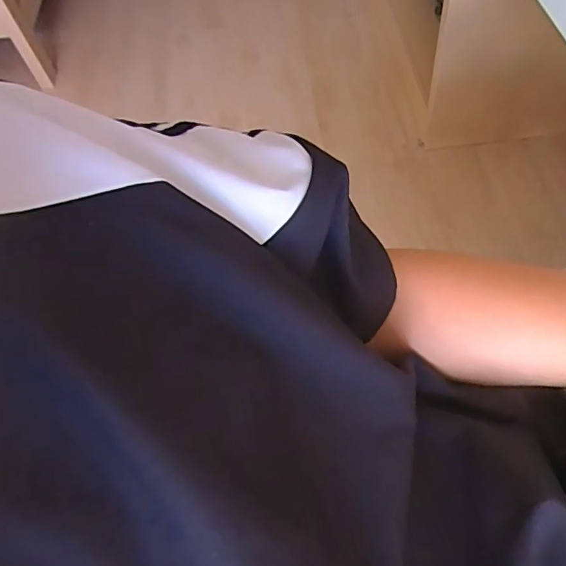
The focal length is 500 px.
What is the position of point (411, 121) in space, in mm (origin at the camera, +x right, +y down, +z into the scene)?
(344, -439, 1277)

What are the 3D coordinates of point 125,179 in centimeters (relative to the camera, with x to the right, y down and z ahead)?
(-5.7, -4.0, 19.8)

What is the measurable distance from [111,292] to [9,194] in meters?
0.04

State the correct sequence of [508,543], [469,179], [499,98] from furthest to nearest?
1. [469,179]
2. [499,98]
3. [508,543]

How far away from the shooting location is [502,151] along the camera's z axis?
122.5 centimetres

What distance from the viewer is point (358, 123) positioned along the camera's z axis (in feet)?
4.52

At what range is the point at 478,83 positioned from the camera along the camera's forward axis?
1.13 meters

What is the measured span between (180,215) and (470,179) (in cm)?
121.5

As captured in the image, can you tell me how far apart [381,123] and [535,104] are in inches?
16.08

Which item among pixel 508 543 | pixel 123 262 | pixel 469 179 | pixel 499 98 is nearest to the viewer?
pixel 123 262

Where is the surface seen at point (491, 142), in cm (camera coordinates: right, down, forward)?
(55.3, -37.5, 123.0)

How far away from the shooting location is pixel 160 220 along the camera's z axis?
20.2 cm

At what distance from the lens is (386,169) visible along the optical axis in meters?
1.32

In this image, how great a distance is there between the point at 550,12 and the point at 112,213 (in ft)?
3.56

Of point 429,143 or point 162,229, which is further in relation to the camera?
point 429,143

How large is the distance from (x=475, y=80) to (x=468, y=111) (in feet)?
0.28

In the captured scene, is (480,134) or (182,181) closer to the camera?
(182,181)

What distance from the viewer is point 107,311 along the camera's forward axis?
0.572 feet

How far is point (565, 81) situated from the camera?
3.488ft

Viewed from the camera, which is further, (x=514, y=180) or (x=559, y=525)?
(x=514, y=180)

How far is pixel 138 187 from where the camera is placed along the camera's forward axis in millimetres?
202

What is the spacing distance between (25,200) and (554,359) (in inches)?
9.66

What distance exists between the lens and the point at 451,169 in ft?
4.19
